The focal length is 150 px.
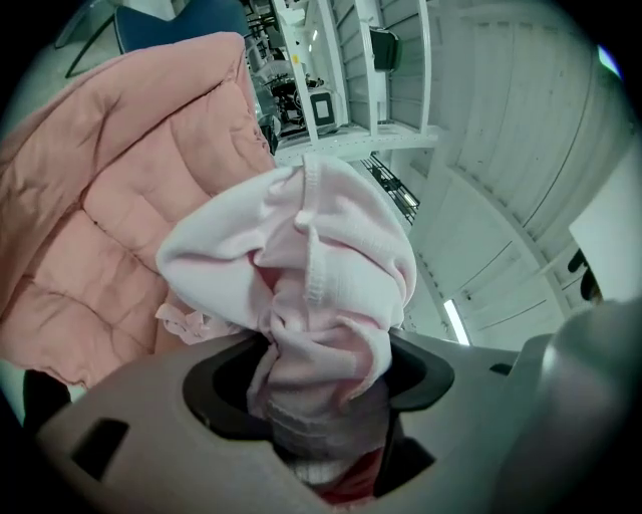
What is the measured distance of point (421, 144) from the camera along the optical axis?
1.158 m

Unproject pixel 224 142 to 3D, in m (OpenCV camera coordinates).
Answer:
(-0.228, -0.270, 0.274)

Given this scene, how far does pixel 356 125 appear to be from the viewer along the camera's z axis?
102.9cm

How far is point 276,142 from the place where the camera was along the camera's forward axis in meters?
0.997

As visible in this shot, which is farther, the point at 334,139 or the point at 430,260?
the point at 430,260

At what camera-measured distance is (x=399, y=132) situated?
906 mm

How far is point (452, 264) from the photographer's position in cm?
190.7

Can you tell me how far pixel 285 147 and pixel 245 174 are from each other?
92.1cm

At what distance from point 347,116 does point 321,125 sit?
20.20 inches

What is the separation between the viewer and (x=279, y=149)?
1.025 m

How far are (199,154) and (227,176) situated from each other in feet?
0.298

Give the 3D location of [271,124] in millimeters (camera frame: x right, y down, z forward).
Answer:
(-325, -872, 802)

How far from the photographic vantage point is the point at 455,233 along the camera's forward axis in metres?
1.731

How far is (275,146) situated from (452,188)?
7.271ft

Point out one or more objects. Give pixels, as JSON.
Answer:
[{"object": "seat", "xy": [91, 232]}]

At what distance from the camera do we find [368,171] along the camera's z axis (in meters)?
4.629

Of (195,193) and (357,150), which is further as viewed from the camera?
(357,150)

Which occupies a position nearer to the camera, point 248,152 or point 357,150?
point 248,152
